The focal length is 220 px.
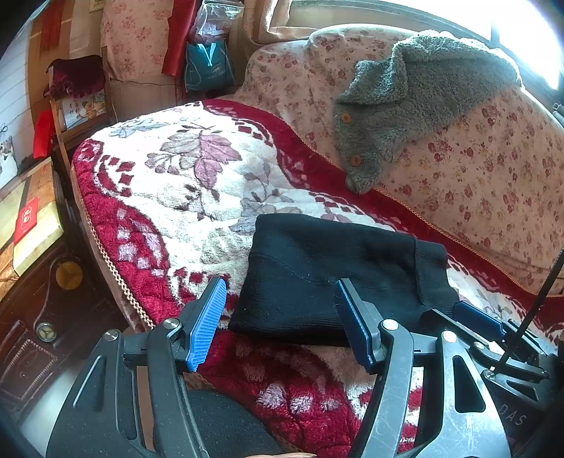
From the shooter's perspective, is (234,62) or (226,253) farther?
(234,62)

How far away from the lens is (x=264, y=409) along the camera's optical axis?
0.503 ft

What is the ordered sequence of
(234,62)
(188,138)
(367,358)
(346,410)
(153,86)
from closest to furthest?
(367,358)
(346,410)
(188,138)
(234,62)
(153,86)

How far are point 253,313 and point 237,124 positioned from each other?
1.408ft

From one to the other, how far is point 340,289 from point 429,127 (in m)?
0.516

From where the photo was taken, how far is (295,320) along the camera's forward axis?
0.160 metres

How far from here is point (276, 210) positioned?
395mm

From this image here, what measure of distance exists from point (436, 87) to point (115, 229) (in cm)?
73.3

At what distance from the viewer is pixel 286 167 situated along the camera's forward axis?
47.8cm

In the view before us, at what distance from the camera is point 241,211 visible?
377mm

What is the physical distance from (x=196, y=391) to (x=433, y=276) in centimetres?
28.9

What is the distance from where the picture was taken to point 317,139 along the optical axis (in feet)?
1.751

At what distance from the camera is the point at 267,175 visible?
439mm

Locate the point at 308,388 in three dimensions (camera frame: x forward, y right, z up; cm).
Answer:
(16.4, 2.8, -14.8)

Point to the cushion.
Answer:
[494, 169]

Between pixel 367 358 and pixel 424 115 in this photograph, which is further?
pixel 424 115

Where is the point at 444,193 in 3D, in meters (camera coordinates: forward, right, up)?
(0.401, 0.394, 0.089)

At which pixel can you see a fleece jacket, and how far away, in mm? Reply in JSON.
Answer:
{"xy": [405, 105], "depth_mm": 394}

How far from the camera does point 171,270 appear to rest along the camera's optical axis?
270 mm

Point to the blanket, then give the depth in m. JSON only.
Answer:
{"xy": [176, 183], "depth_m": 0.311}
